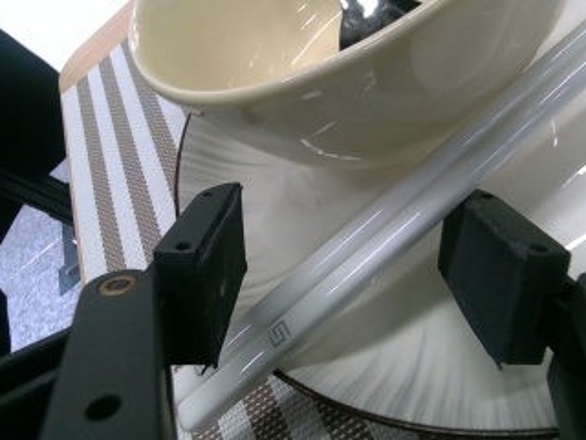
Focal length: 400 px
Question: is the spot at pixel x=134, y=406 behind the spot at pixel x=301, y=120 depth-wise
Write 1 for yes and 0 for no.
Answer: 0

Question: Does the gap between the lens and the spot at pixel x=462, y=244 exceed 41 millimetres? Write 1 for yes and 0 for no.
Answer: 1

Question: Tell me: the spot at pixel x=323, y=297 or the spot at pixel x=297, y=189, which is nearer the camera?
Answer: the spot at pixel x=323, y=297

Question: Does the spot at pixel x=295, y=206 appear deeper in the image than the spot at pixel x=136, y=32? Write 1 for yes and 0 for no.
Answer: 1

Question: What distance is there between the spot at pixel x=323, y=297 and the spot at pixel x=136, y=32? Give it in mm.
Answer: 89 millimetres

